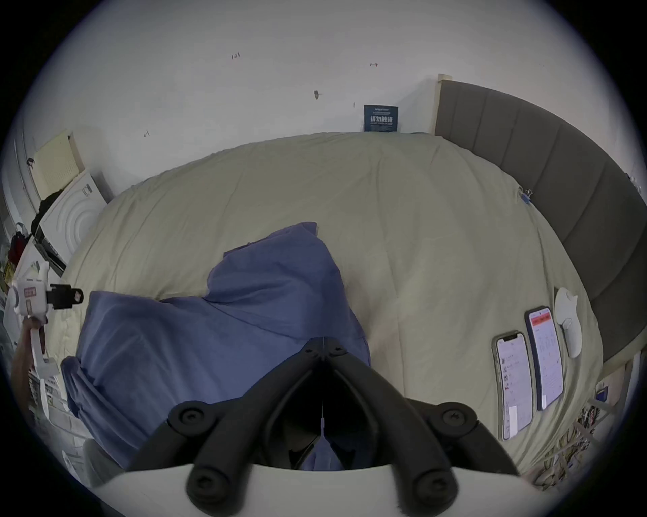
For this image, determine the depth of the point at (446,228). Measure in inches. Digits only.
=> 11.1
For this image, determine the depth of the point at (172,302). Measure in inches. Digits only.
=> 8.6
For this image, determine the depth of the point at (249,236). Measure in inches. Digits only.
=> 12.0
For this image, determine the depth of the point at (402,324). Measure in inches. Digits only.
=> 7.8
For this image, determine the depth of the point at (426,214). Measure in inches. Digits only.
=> 12.0
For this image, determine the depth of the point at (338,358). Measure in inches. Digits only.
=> 3.3
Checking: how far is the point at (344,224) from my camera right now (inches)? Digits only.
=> 11.9
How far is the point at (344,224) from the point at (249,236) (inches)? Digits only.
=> 6.2
